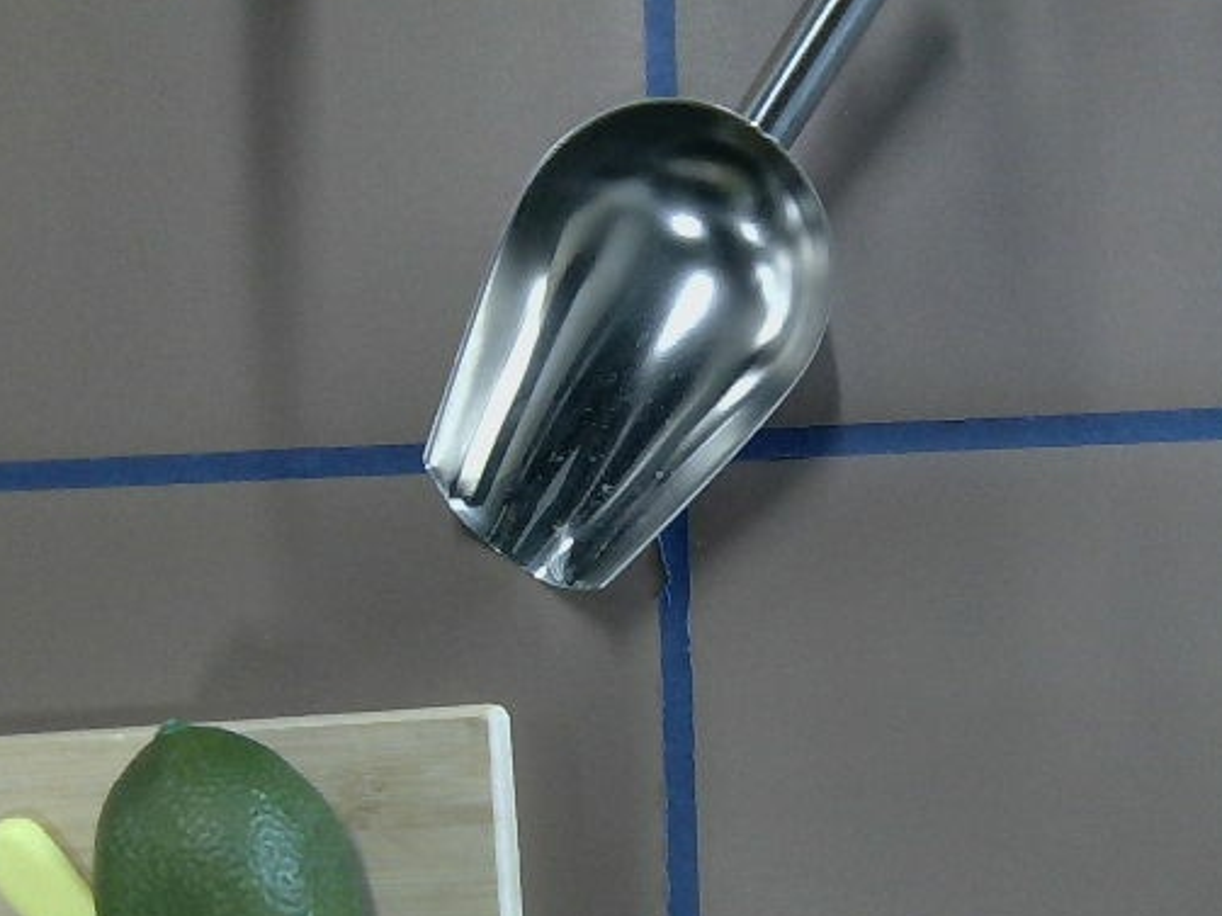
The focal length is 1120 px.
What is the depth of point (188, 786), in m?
0.30
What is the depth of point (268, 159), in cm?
37.3
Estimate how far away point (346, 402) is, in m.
0.37
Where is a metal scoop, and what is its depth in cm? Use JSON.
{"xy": [628, 368], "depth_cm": 33.8}
